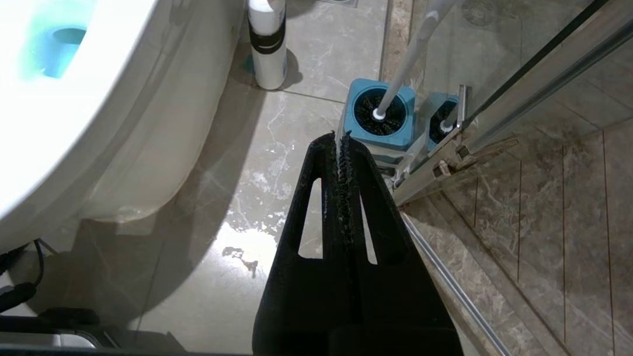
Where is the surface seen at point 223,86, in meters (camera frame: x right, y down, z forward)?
(-0.188, -0.181, 0.734)

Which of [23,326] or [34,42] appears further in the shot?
[34,42]

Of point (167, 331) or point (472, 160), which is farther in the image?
point (167, 331)

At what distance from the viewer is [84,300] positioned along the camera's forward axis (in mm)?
621

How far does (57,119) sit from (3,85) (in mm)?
276

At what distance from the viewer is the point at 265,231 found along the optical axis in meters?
0.674

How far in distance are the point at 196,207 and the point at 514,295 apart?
1.893 feet

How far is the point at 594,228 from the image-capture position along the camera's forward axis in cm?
71.2

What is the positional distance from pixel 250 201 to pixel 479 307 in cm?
42.2

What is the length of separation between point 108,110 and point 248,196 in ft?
1.287

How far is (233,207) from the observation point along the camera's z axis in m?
0.680

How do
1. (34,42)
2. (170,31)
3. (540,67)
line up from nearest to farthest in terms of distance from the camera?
(540,67)
(170,31)
(34,42)

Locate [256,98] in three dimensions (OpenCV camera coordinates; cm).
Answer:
(-12.3, -15.7, 73.9)

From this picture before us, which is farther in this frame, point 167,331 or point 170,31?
point 167,331

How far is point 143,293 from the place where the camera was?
63.1 cm

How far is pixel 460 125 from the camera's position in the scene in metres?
0.387

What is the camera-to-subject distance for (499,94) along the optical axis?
1.069 ft

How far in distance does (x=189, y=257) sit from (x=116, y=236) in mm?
137

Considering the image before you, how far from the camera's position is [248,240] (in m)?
0.667

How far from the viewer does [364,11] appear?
0.828 metres

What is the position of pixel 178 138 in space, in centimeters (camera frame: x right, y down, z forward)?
(-22.7, -6.4, 60.0)

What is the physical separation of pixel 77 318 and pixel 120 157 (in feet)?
1.060

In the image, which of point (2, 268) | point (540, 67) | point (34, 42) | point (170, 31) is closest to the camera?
point (540, 67)
